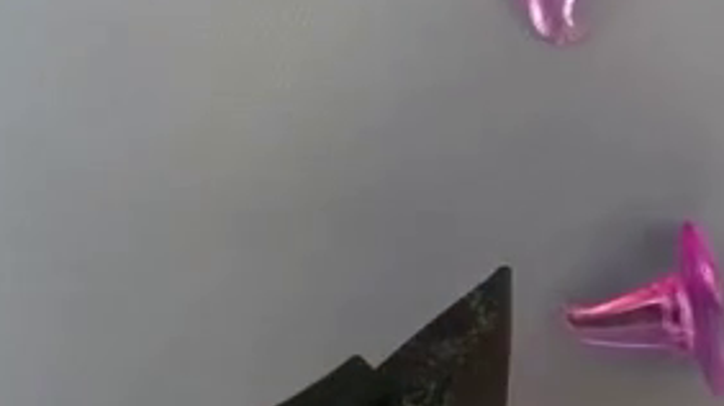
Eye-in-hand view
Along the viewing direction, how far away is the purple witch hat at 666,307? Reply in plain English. The distance from the camera to the purple witch hat at 666,307 is 107 mm.
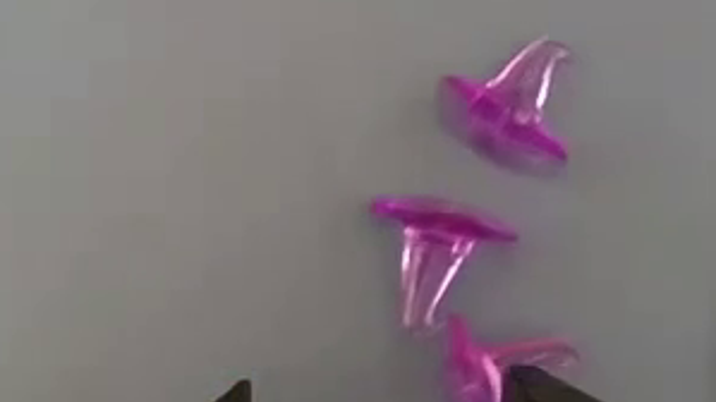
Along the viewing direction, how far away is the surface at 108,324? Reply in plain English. The distance from the camera to the surface at 108,324 is 128 mm.
